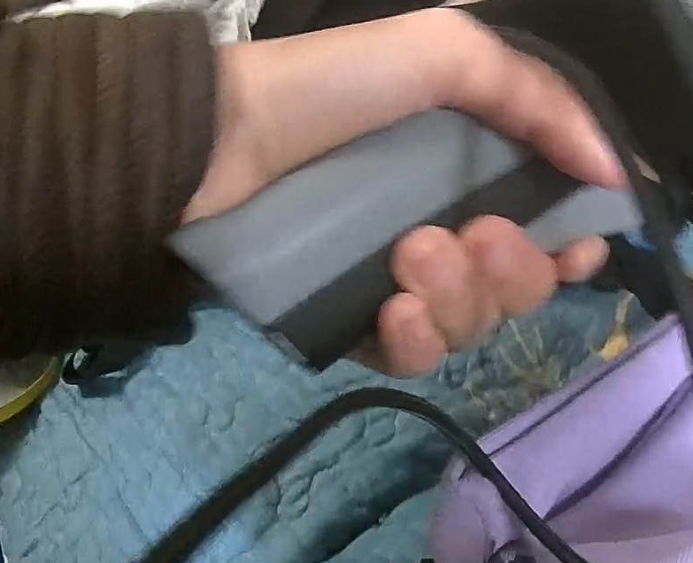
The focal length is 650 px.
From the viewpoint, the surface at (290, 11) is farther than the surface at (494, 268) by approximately fifty centimetres.
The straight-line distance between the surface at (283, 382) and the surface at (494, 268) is twenty-seven centimetres.
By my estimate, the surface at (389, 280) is fifteen centimetres from the camera.
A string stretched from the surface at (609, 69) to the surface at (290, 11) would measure fifty-seven centimetres.
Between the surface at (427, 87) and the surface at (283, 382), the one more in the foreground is the surface at (427, 87).
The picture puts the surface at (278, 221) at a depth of fourteen centimetres.
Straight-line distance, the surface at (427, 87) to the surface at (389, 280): four centimetres.
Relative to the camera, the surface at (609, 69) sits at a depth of fifteen centimetres.
